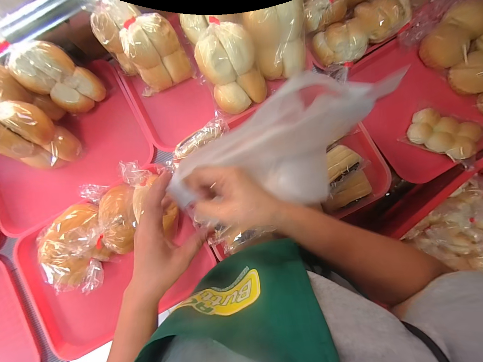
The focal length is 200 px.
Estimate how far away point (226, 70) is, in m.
0.367
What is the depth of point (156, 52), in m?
0.397
